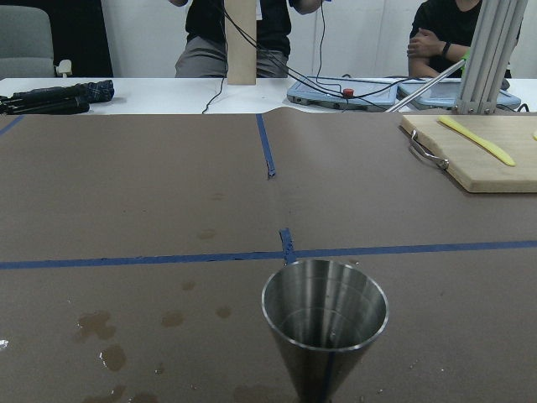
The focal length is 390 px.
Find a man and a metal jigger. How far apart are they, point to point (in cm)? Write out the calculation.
Man: at (202, 59), depth ≈ 140.3 cm
Metal jigger: at (325, 311), depth ≈ 17.2 cm
Gap in the image plane ≈ 62.5 cm
Depth gap = 140.3 − 17.2 = 123.1 cm
Distance = √(gap in the image plane² + depth gap²) = √(62.5² + 123.1²) = 138.1 cm
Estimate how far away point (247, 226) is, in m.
0.397
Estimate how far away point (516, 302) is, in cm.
31.2
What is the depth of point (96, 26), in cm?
211.0
